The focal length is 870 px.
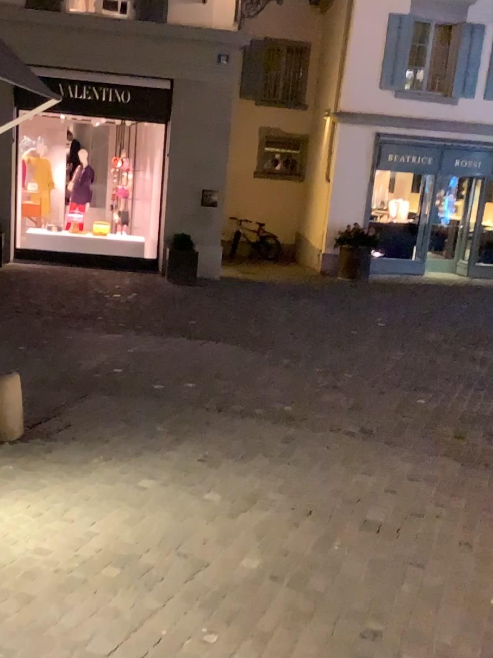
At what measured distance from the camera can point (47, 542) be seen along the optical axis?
4.05 m

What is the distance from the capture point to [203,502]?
476cm

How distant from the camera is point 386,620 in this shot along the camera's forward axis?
3690 millimetres

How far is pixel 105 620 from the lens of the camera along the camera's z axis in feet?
11.1

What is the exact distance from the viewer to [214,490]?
195 inches

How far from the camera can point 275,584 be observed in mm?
3907

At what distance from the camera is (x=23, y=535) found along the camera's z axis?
4.12 metres

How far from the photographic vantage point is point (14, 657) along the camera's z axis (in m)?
3.03
